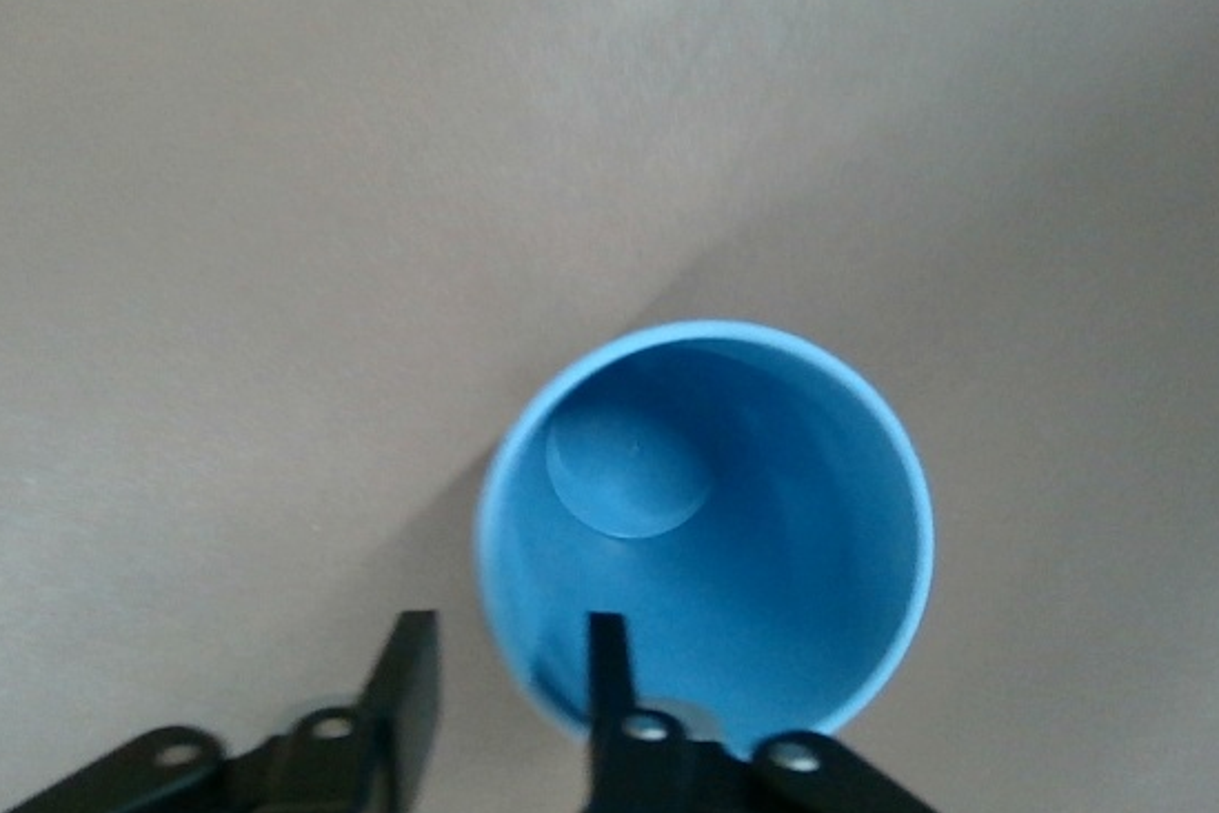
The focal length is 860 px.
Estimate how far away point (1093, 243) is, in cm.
25.7
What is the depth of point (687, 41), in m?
0.242
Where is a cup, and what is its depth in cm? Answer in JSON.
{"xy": [711, 485], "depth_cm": 24.8}
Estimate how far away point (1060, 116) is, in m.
0.253
